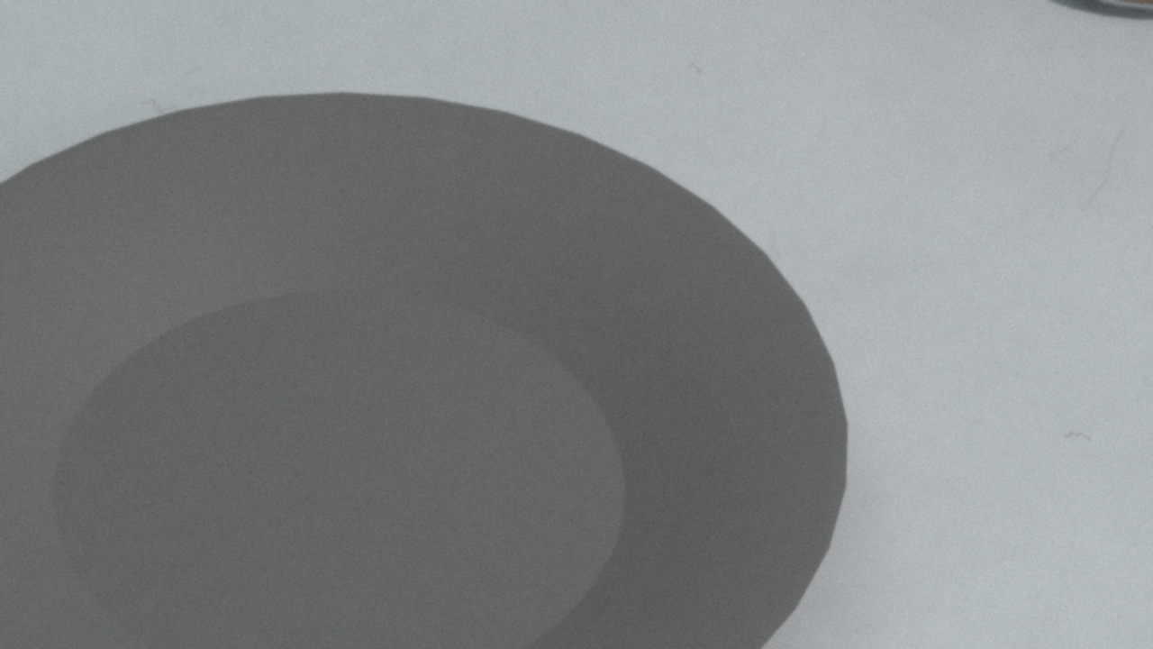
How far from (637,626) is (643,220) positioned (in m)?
0.100

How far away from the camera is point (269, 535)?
0.865m

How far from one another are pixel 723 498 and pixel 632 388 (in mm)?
37

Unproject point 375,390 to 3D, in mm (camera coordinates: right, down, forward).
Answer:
(-38, 12, 893)

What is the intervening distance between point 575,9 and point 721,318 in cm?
11.3

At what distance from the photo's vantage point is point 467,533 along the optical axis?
34.14 inches

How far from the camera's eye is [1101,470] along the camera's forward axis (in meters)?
0.890

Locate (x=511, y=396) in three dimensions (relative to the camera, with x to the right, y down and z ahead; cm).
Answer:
(-1.2, 1.3, 89.3)

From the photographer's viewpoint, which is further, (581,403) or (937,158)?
(937,158)

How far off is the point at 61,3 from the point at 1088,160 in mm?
212

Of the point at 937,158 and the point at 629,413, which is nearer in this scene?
the point at 629,413

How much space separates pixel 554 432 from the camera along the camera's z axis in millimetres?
887

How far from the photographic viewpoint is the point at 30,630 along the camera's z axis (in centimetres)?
83.7

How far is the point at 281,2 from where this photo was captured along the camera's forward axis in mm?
982

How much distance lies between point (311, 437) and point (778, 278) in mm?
92

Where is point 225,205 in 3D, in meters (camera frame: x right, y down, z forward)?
(-0.067, -0.023, 0.918)

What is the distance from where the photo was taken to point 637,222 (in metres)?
0.911

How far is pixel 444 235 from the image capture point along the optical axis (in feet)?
3.009

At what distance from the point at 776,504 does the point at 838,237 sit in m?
0.092

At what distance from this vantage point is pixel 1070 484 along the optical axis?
0.887 m
